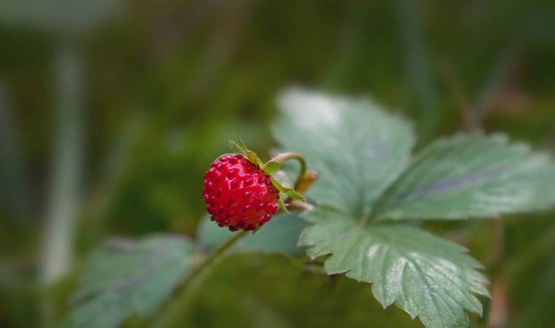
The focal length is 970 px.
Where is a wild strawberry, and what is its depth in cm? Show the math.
Pixel: (239, 194)
Edges: (212, 163), (265, 222)
Apparent span = sqrt((265 - 212)^2 + (222 - 163)^2) = 79 px
Physical span ≈ 1.2 cm
Depth = focal length * physical span / apparent span = 970 * 1.2 / 79 = 14.7 cm
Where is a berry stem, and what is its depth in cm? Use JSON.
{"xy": [300, 161], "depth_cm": 16.0}
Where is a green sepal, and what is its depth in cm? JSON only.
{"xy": [288, 191], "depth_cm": 14.7}
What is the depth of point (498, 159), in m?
0.190
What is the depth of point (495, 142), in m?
0.194
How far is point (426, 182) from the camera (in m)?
0.181
